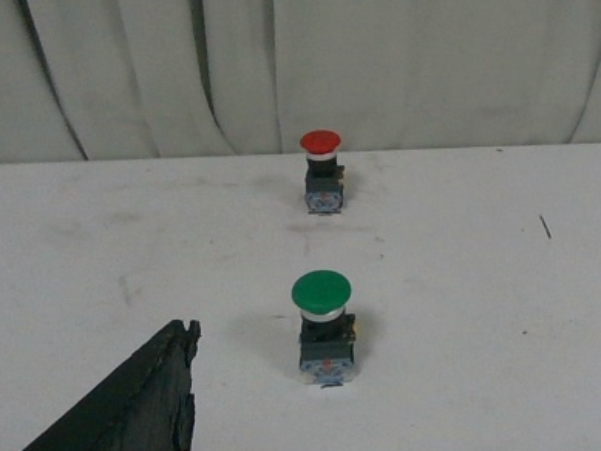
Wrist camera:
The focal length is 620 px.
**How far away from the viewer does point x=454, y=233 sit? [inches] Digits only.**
22.0

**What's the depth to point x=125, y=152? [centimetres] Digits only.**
73.0

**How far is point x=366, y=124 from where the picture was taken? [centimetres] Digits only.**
67.9

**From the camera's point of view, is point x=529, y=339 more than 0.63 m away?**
No.

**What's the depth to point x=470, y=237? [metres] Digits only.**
0.553

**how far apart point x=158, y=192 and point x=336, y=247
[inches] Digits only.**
8.6

